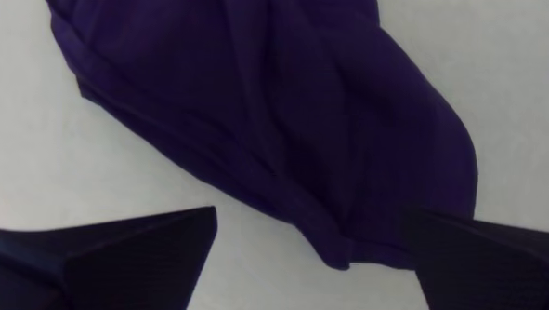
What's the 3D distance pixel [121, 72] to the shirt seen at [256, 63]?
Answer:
~94 mm
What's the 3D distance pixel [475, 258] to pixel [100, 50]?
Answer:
~233 mm
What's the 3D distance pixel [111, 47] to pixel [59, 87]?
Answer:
~56 mm
